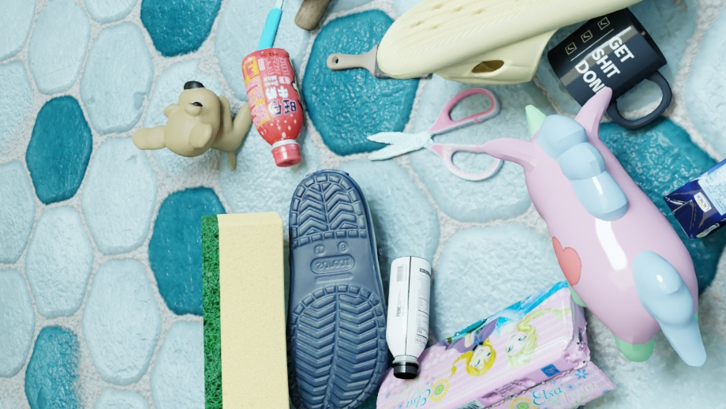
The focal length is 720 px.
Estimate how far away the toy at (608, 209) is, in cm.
57.7
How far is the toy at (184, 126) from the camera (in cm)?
88.1
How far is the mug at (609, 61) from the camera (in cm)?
64.3
